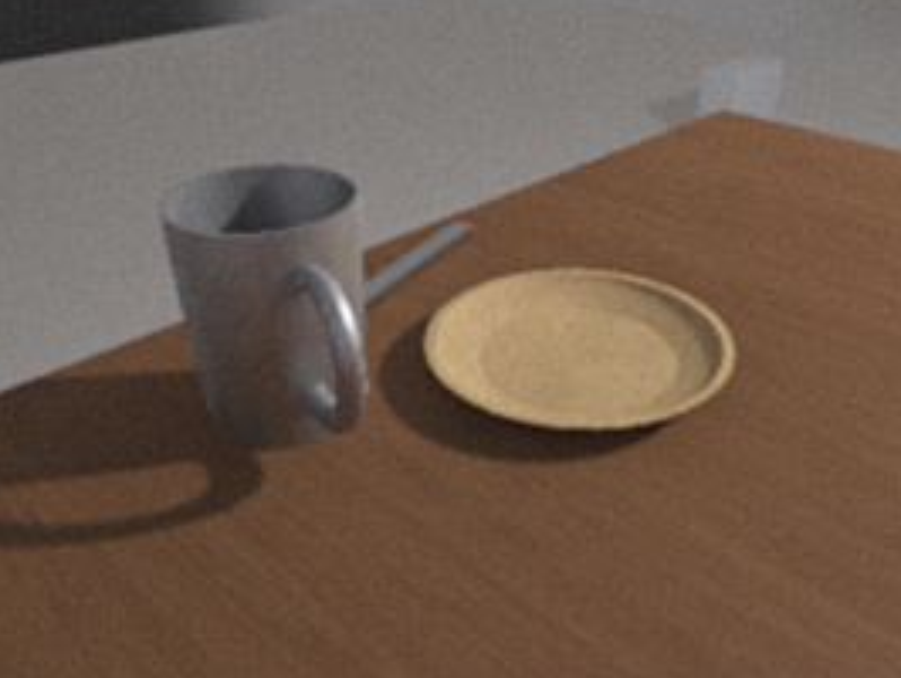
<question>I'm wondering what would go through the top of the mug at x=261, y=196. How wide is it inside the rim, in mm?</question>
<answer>66mm</answer>
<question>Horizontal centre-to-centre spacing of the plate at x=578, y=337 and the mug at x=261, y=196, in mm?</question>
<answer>123mm</answer>
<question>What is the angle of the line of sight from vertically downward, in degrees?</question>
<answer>60°</answer>
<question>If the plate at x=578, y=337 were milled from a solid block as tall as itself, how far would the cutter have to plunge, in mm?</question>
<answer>10mm</answer>
